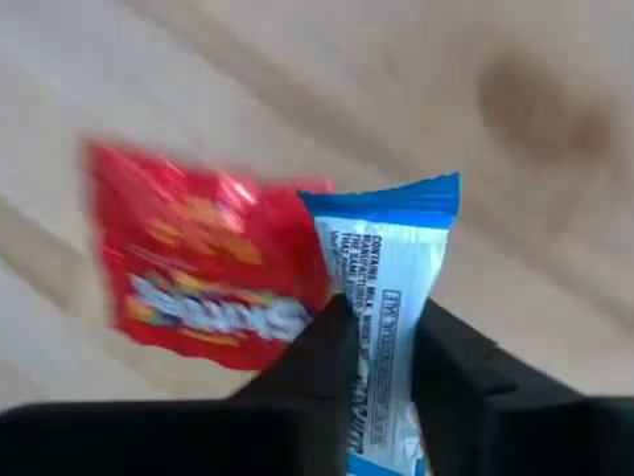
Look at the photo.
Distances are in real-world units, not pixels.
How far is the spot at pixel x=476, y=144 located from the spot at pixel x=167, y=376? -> Roughly 14.0 cm.
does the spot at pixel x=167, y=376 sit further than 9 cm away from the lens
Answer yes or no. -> Yes.
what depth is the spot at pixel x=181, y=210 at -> Roughly 12.4 cm.
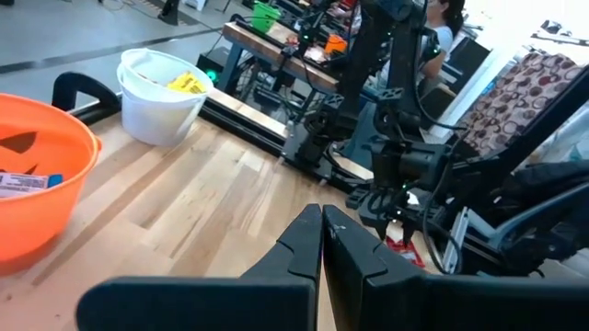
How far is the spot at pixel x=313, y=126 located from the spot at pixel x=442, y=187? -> Roughly 29.9 cm.
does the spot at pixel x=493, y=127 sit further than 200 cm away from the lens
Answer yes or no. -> Yes.
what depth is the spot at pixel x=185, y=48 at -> Roughly 341.9 cm.
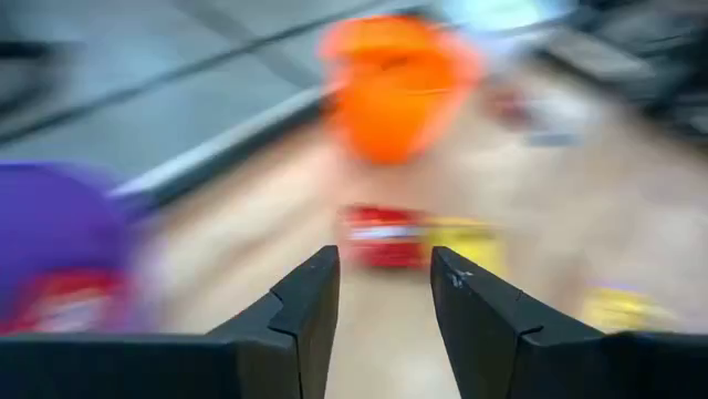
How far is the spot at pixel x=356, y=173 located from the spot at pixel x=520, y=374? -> Roughly 35.3 cm.
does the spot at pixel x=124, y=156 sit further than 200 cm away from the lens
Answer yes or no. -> No.
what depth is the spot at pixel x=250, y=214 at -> Roughly 34.8 cm.
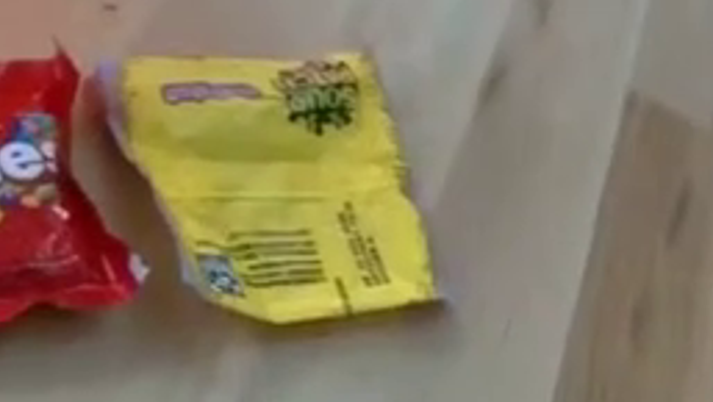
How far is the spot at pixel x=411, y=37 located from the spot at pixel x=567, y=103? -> Roughly 5.1 cm.
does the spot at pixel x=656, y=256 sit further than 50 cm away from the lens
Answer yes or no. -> No.
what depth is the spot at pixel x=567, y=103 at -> Roughly 27.9 cm.
